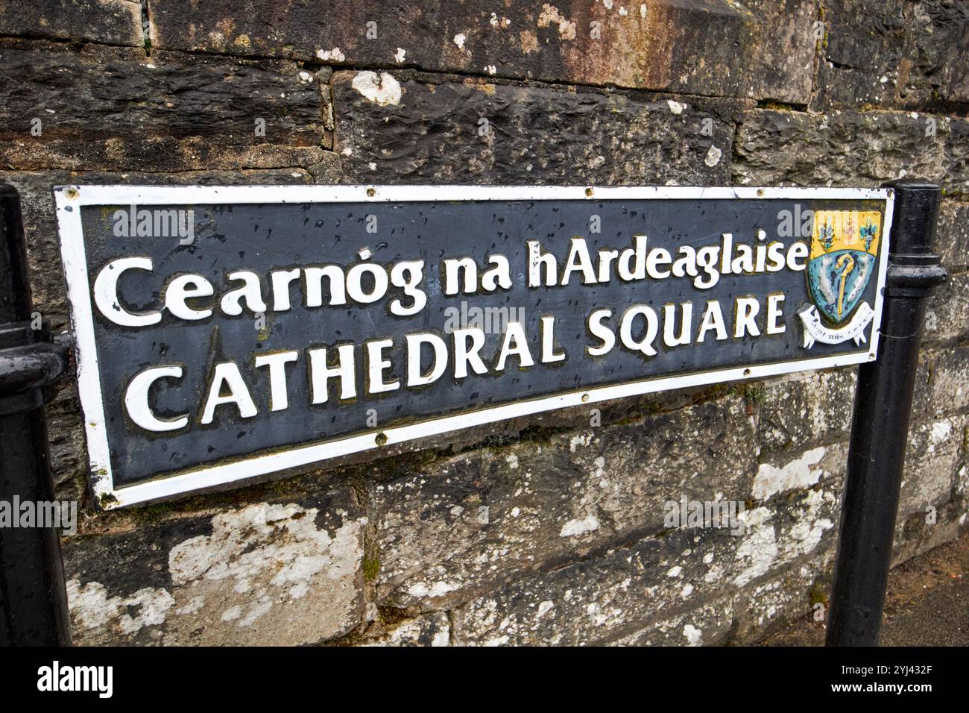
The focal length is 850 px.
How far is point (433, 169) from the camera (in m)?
1.311
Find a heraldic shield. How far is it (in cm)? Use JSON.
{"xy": [841, 274], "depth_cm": 134.4}
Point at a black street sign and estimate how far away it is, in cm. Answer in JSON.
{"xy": [432, 313], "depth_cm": 111.4}
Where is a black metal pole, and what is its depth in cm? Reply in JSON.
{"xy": [885, 421], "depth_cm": 134.4}
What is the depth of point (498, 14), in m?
1.303
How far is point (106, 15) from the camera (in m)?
1.083
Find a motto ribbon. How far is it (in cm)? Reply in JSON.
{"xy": [834, 334], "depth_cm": 136.3}
